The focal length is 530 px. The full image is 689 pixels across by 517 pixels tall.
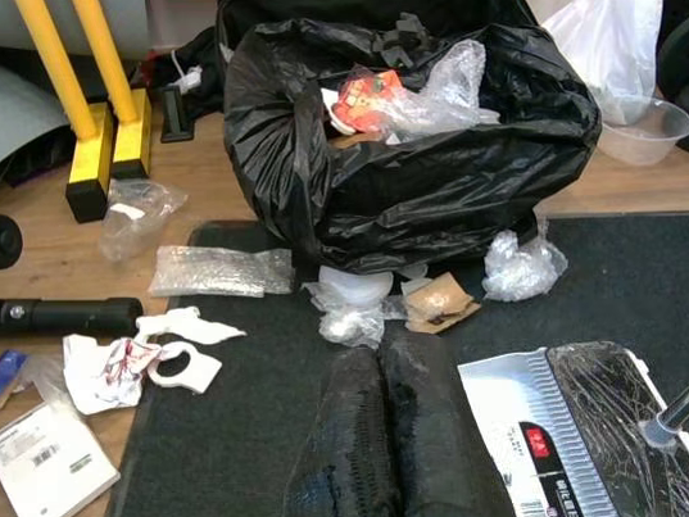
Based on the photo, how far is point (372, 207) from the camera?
0.708 m

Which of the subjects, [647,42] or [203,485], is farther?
[647,42]

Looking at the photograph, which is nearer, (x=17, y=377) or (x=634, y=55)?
(x=17, y=377)

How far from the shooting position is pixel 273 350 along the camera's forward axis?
0.687m

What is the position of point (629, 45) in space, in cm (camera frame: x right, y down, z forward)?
(56.3, -42.1, 103.4)

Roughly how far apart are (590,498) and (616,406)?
0.101 m

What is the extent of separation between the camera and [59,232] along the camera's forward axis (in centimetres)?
88.8

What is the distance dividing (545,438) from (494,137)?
0.384 m

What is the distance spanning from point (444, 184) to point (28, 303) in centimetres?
58.6

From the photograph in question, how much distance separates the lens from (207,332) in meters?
0.707

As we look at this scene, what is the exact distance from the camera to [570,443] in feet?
1.773

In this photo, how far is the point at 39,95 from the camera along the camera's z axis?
96.8cm

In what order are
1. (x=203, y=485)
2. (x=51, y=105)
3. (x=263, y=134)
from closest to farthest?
1. (x=203, y=485)
2. (x=263, y=134)
3. (x=51, y=105)

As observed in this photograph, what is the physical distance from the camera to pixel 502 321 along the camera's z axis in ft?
2.340

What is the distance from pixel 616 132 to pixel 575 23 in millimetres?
271

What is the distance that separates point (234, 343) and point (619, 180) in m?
0.741

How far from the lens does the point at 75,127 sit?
0.968 m

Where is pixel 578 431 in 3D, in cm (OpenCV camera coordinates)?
(24.4, 18.2, 53.5)

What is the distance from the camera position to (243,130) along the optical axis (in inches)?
25.89

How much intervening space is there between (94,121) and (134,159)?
0.138 meters

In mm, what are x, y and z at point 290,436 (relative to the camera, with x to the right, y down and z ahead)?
(-63, 209, 603)

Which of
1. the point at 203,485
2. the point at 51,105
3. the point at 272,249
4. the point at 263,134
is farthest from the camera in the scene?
the point at 51,105

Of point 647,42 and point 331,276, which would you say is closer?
point 331,276
